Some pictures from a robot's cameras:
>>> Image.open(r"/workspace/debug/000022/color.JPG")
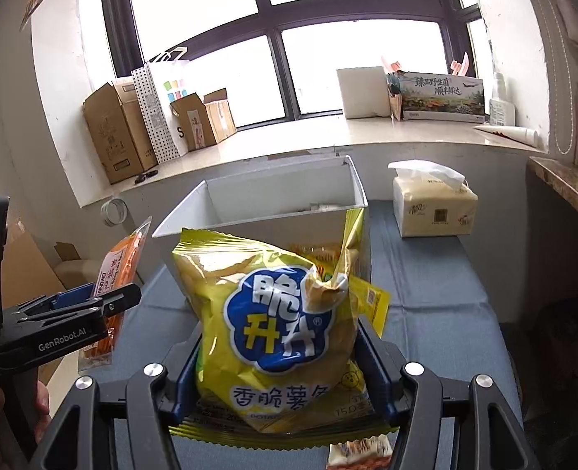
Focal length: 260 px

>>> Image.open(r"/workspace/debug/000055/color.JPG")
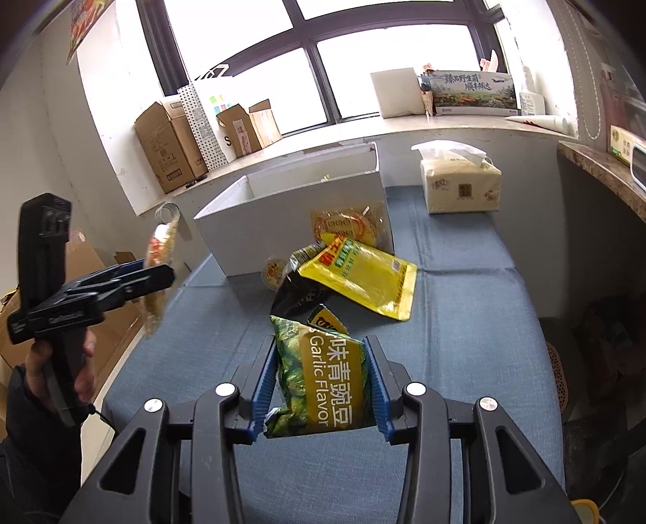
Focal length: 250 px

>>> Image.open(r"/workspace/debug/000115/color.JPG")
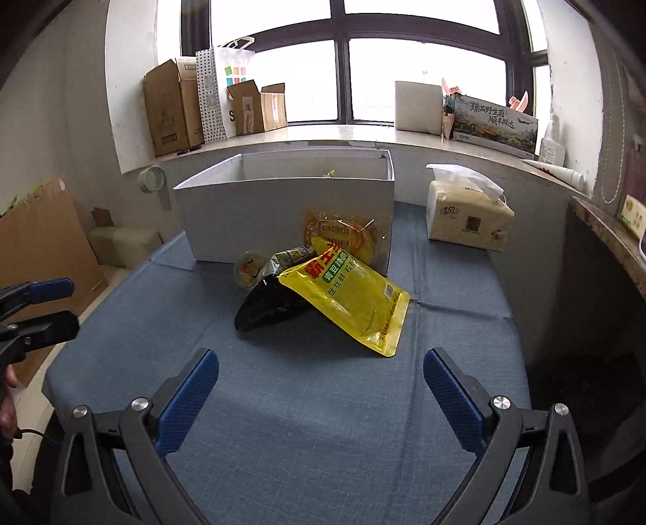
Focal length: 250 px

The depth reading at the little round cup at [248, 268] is 11.3 inches.
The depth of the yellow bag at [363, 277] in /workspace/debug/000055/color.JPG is 10.5 inches.
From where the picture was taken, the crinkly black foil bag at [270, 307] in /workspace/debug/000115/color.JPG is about 9.1 inches away.
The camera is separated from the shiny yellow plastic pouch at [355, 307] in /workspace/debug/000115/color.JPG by 9.0 inches.
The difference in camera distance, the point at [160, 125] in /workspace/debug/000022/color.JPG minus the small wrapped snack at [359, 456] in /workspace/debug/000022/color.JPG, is 25.1 inches.
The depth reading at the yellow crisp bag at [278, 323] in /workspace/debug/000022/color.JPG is 3.0 inches.
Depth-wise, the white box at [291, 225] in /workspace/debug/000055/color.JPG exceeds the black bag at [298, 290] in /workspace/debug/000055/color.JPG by 2.5 inches.
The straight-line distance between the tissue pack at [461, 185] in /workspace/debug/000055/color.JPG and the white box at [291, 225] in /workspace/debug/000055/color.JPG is 10.9 inches.
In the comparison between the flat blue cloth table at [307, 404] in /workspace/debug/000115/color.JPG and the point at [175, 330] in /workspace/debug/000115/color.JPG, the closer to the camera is the flat blue cloth table at [307, 404] in /workspace/debug/000115/color.JPG.
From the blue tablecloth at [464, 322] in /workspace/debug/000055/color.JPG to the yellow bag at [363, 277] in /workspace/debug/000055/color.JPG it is 4.6 inches.
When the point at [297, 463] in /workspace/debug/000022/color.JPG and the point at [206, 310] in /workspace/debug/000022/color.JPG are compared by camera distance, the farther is the point at [297, 463] in /workspace/debug/000022/color.JPG.
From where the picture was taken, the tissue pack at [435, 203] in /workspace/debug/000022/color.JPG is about 13.8 inches away.
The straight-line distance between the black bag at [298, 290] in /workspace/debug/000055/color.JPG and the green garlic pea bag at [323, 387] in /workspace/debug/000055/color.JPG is 7.0 inches.
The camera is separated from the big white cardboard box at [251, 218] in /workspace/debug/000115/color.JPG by 11.3 inches.
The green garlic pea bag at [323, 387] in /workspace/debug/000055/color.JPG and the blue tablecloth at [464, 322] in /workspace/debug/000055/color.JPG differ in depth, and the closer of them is the green garlic pea bag.
